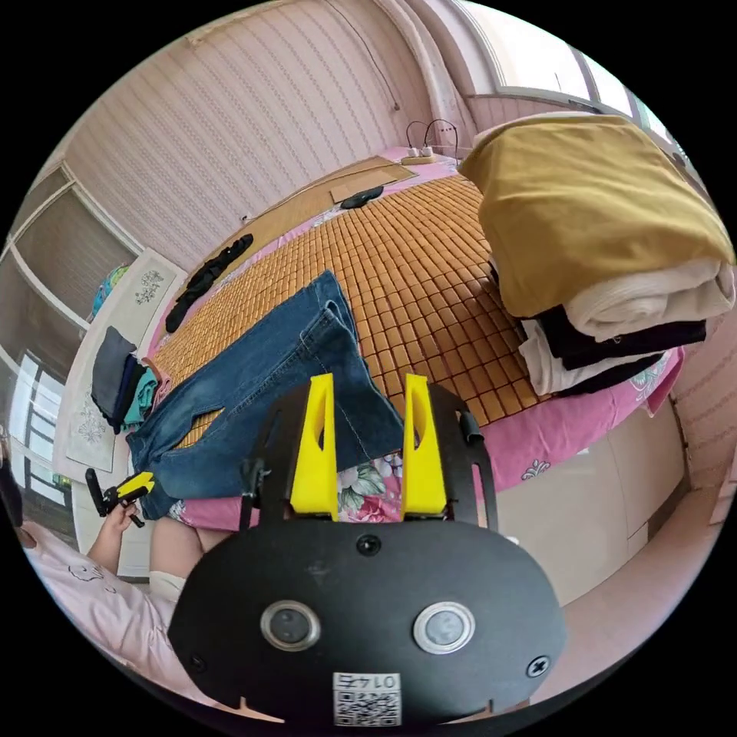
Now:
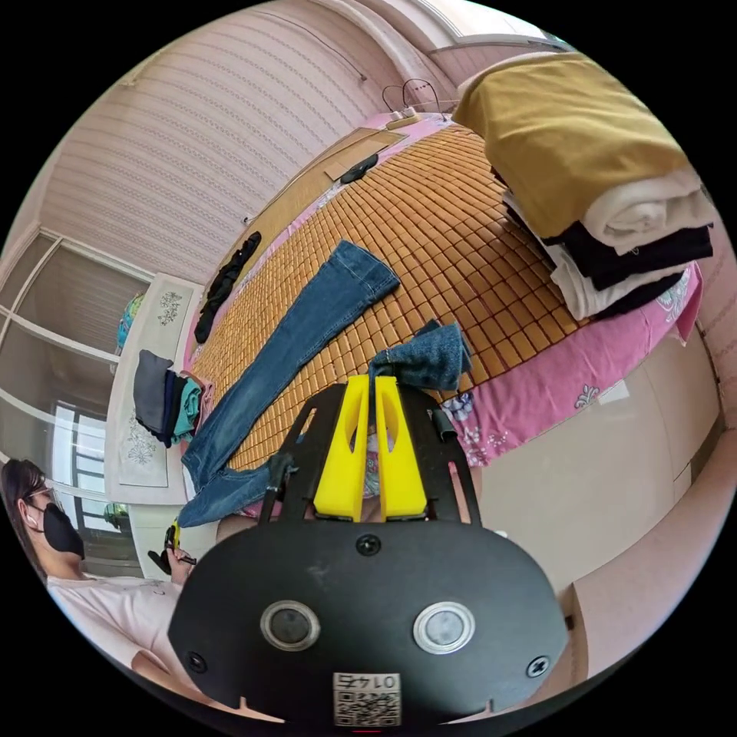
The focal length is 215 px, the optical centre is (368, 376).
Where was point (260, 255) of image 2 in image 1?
[246, 259]
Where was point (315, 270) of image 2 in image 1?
[291, 291]
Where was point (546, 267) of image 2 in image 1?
[517, 336]
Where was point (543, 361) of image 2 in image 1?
[494, 431]
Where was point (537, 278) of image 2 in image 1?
[505, 345]
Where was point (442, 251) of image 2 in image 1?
[416, 300]
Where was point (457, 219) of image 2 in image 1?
[439, 270]
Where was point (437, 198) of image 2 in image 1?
[425, 244]
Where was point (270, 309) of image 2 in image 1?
[240, 317]
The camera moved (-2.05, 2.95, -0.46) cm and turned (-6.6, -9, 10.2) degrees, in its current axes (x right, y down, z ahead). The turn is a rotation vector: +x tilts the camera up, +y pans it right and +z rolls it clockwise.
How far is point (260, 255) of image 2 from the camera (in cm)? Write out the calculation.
Match in image 1: (246, 259)
Lens distortion: too large to triangulate
Estimated depth ~ 84.9 cm
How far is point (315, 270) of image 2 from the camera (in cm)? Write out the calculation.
Match in image 1: (291, 291)
Lens distortion: too large to triangulate
Estimated depth ~ 52.3 cm
